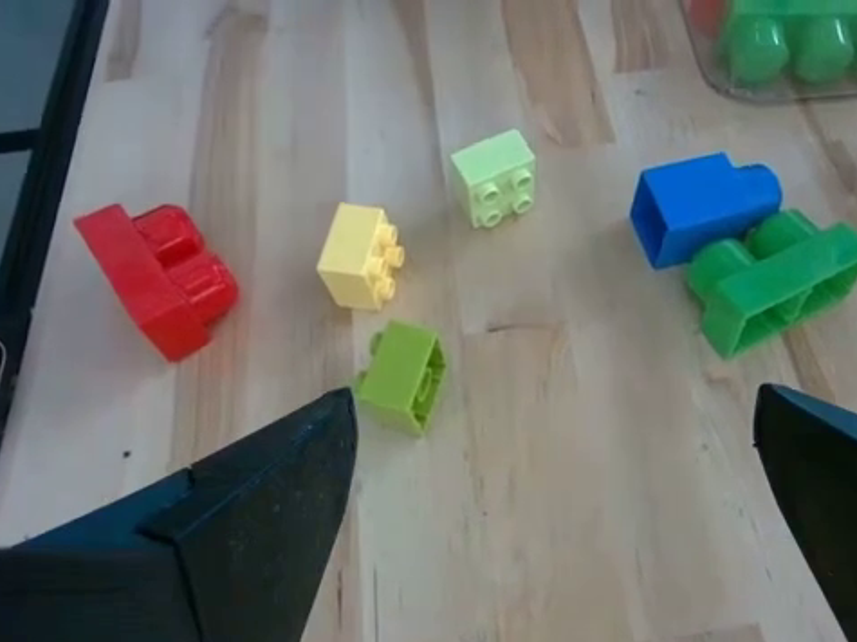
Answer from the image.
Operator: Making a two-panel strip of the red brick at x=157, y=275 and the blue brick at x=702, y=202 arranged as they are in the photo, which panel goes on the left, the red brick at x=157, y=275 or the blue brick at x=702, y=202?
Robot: The red brick.
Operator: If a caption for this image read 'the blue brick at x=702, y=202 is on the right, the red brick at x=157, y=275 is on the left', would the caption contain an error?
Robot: No.
